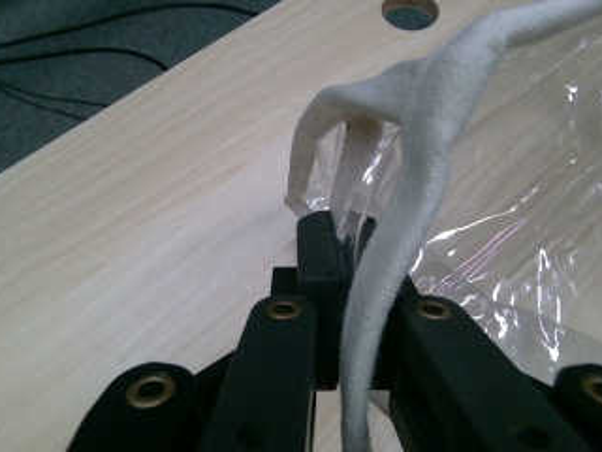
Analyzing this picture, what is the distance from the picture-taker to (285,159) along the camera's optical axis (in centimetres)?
30.5

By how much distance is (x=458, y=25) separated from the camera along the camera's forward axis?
352 millimetres

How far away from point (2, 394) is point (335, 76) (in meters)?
0.32

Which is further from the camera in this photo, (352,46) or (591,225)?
(352,46)

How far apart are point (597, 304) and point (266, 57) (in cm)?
30.3

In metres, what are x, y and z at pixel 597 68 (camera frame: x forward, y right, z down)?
(0.328, 0.239, -0.127)

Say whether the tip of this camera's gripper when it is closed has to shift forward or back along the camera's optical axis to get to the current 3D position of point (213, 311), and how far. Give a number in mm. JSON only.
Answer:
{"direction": "forward", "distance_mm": 149}

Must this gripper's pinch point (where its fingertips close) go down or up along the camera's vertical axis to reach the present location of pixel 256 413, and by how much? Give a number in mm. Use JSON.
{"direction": "down", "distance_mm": 17}

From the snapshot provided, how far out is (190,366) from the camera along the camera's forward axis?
0.820ft

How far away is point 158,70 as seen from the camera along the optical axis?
3.876ft

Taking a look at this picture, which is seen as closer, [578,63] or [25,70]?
[578,63]

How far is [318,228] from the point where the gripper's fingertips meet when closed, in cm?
0.8

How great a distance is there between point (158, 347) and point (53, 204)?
13.7 cm

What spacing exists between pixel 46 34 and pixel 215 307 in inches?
54.43

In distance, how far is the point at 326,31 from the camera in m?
0.35

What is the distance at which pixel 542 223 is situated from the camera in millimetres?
278

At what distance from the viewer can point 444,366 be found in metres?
0.06

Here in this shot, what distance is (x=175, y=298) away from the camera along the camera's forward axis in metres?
0.27

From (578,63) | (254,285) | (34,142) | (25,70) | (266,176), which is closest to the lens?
(254,285)

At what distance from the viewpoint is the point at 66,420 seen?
240 millimetres

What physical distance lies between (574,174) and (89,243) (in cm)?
34.8

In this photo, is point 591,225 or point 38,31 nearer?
point 591,225

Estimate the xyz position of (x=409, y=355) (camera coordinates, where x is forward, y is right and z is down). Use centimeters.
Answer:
(7.2, 1.9, 2.3)

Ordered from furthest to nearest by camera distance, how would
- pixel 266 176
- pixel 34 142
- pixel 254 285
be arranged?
pixel 34 142, pixel 266 176, pixel 254 285

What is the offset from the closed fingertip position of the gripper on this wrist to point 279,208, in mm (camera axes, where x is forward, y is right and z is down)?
(176, -25, -20)

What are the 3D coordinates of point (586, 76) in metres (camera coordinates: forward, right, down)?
(0.326, 0.228, -0.120)
